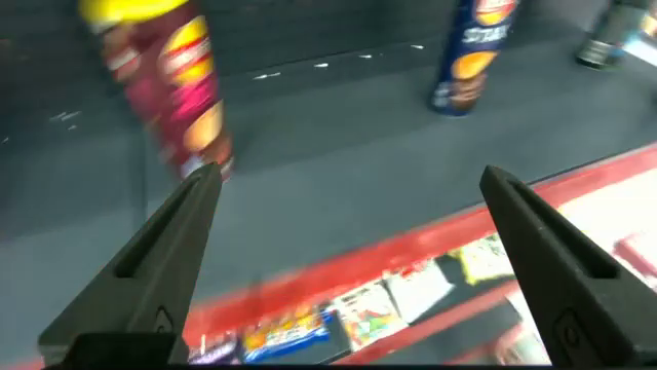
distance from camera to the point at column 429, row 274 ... 733 mm
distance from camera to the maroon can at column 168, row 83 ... 287 mm
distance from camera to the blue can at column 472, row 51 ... 406 mm
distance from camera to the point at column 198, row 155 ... 351 mm
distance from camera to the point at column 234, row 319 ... 318 mm
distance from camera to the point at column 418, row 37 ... 545 mm
